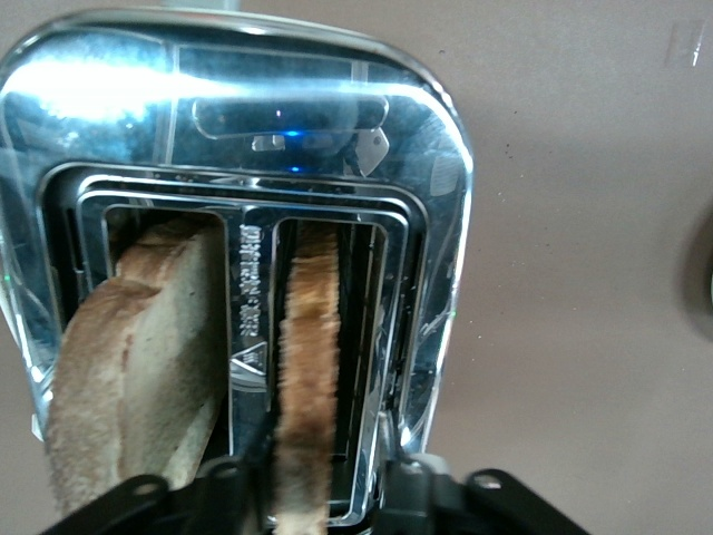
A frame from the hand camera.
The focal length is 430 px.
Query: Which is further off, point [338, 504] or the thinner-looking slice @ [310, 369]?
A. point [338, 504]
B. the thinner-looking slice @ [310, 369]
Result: A
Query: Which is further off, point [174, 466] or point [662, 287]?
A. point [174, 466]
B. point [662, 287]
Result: B
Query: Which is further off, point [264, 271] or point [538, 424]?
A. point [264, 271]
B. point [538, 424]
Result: B
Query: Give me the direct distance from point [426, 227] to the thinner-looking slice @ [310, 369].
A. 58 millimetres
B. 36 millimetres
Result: A
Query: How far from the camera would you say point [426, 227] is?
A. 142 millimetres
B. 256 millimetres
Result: A
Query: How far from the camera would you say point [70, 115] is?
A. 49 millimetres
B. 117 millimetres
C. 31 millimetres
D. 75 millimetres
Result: B
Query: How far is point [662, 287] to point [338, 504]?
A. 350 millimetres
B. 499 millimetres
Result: A
